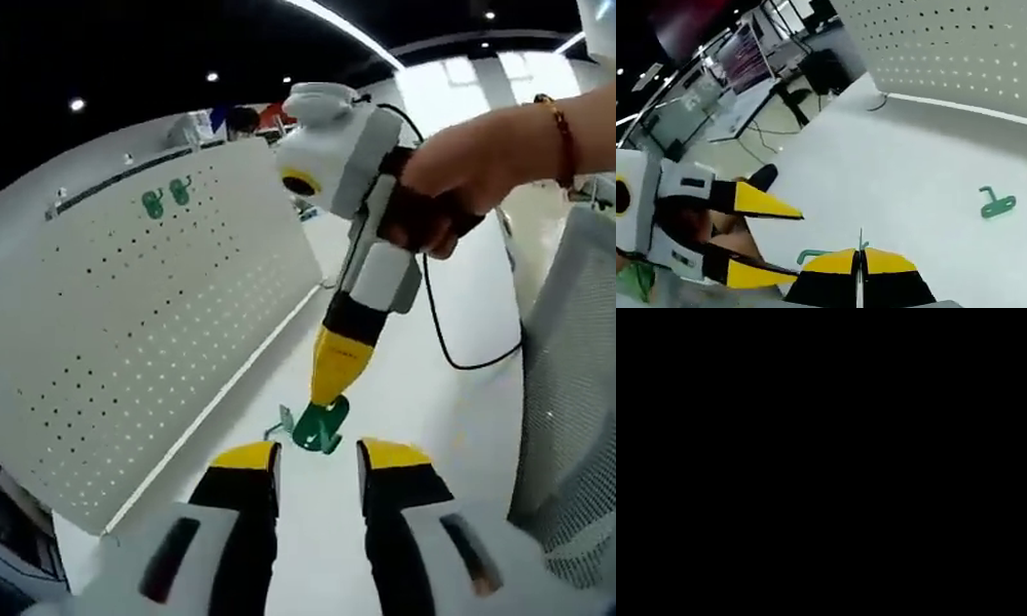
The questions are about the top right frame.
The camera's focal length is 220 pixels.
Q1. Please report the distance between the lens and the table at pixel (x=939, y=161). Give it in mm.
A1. about 280 millimeters

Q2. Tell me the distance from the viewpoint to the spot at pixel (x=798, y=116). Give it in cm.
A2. about 94.1 centimeters

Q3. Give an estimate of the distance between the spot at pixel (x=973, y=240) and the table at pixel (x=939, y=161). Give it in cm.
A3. about 13.2 centimeters

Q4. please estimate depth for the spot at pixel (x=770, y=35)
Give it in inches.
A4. about 214.4 inches

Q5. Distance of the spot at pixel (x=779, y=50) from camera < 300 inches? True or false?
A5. true

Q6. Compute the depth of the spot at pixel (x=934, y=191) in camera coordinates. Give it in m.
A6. about 0.254 meters

